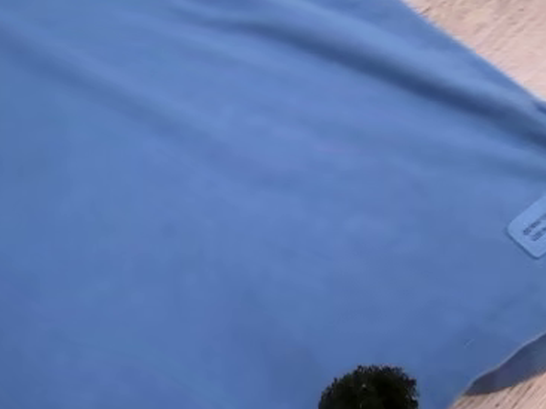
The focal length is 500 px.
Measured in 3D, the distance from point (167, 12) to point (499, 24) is 14.9cm.
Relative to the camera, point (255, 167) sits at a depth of 19.2cm.
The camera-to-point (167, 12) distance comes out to 23.3cm.
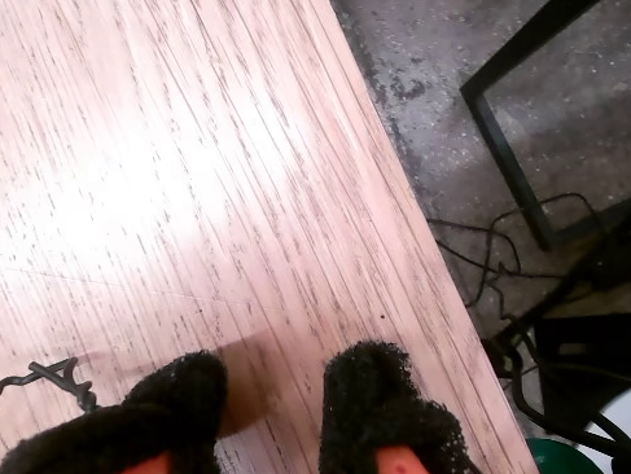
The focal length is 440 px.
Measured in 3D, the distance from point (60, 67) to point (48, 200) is 3.0cm.
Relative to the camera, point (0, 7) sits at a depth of 9.5cm.
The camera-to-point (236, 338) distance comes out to 9.9cm.
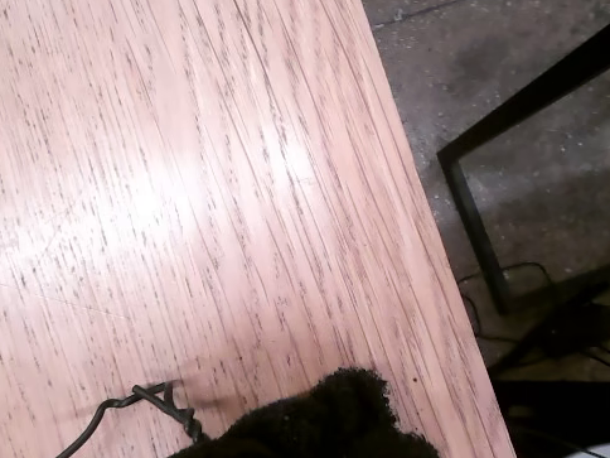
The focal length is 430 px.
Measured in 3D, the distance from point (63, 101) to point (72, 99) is 0.2cm.
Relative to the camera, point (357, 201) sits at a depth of 9.7cm.
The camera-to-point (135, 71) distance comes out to 9.6cm.
